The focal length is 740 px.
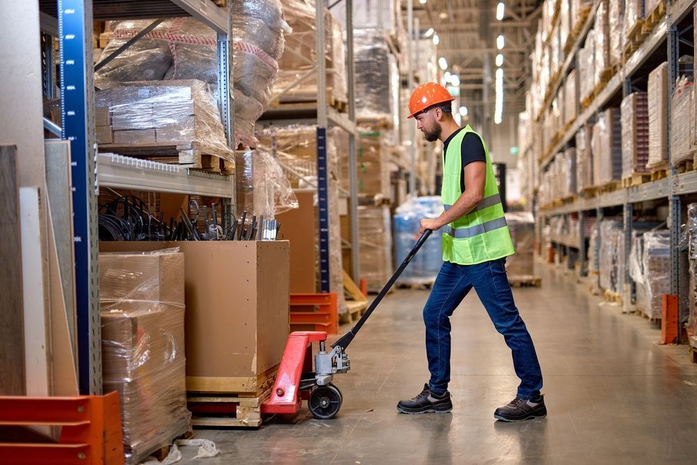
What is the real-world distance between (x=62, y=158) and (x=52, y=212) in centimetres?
23

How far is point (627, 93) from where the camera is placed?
8617 mm

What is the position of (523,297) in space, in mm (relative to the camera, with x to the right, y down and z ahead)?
(2675, 989, 11258)

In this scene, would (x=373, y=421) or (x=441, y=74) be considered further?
(x=441, y=74)

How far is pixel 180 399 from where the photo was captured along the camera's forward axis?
12.5 feet

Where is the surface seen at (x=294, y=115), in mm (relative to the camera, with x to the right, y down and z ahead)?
(-676, -1466, 9234)

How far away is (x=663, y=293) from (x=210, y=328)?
16.6ft

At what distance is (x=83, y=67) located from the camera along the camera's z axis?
10.6 feet

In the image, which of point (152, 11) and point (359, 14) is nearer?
point (152, 11)

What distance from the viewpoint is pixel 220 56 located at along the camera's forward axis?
4902 mm

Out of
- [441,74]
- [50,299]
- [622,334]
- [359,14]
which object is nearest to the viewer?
[50,299]

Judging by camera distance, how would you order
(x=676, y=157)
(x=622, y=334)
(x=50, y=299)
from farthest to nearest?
(x=622, y=334) > (x=676, y=157) > (x=50, y=299)

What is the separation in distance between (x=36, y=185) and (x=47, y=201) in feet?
0.25

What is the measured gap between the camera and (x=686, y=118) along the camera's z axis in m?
5.93

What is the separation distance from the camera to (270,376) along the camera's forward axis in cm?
436

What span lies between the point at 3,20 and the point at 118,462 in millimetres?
1959

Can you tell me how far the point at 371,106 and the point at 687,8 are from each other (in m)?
6.30

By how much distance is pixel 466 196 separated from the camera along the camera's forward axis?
13.5ft

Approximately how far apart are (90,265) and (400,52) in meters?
11.9

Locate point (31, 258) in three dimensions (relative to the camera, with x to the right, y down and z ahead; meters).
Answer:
(-1.34, 0.11, 3.11)

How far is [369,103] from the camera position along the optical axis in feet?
38.3

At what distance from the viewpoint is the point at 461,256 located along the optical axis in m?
4.23

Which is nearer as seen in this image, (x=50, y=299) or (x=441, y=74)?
(x=50, y=299)
